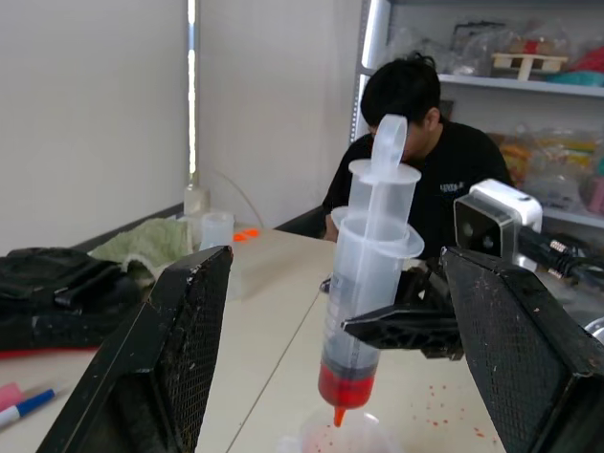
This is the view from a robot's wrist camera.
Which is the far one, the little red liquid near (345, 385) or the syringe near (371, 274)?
The little red liquid
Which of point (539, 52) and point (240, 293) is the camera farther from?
Point (539, 52)
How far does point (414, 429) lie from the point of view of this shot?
15.0 inches
